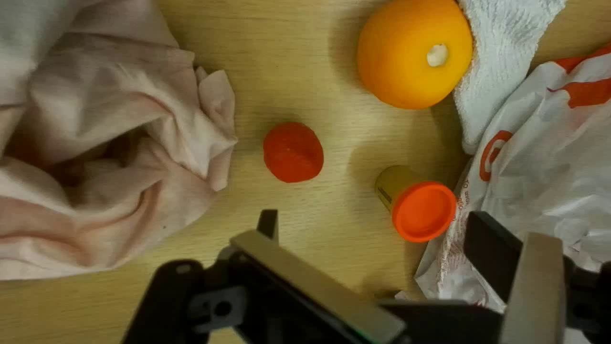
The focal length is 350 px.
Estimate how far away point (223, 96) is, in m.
0.239
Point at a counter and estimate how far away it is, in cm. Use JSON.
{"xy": [229, 38], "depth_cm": 23.9}
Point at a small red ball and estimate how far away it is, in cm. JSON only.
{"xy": [292, 152], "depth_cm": 23.7}
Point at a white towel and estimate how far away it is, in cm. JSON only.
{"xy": [493, 56], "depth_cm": 24.5}
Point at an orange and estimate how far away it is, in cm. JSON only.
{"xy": [411, 52], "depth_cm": 20.8}
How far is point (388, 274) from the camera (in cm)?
36.3
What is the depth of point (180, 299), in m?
0.093
